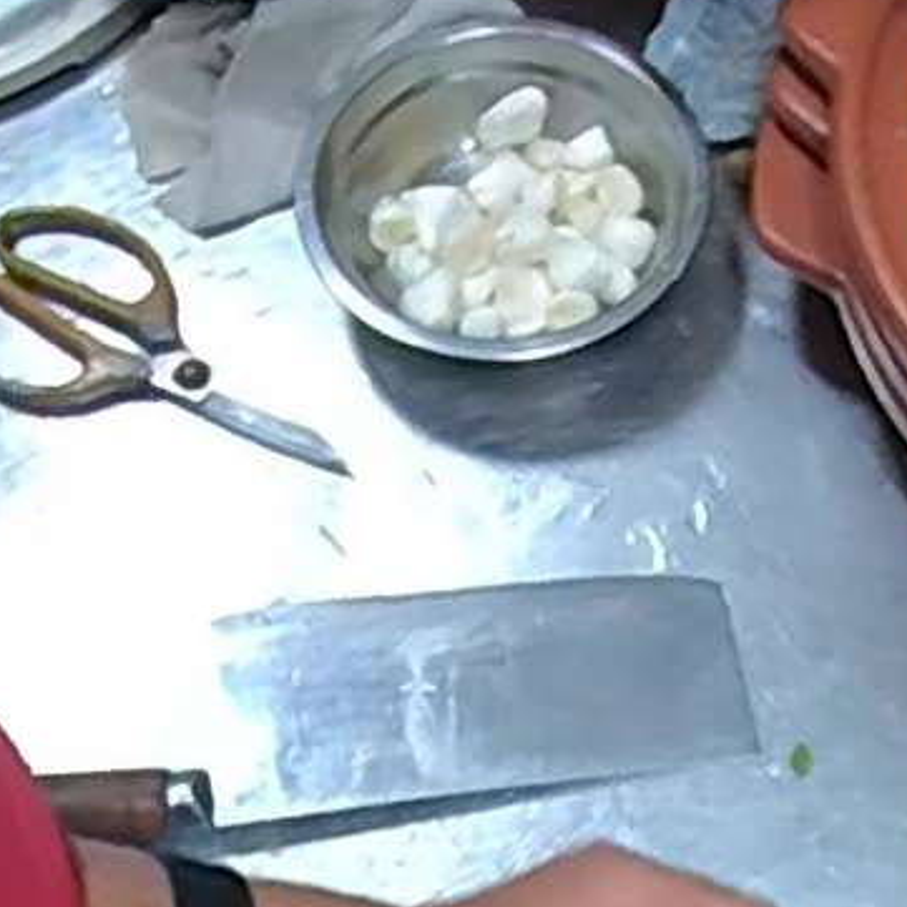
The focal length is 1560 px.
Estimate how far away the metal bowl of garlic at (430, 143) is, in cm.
68.5
